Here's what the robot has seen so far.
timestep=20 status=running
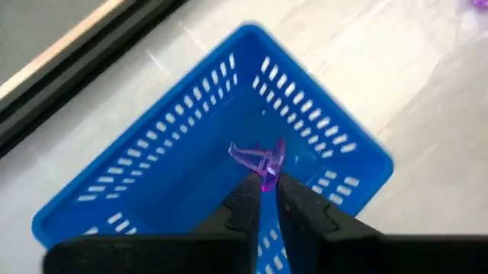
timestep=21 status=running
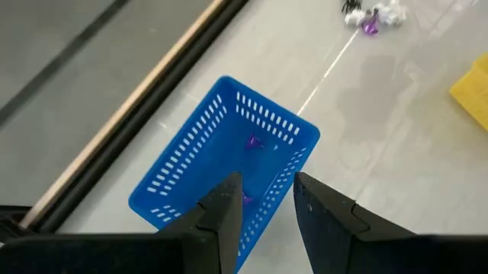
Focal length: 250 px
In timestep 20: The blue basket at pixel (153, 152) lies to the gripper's left.
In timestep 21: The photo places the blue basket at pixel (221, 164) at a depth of 0.28 meters.
